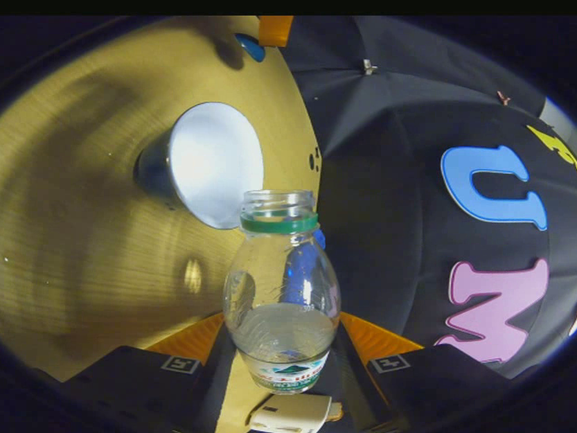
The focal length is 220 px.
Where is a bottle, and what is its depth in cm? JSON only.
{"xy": [282, 287], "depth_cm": 9.2}
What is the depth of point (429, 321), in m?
0.362
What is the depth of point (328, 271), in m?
0.103
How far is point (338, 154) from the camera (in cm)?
58.5
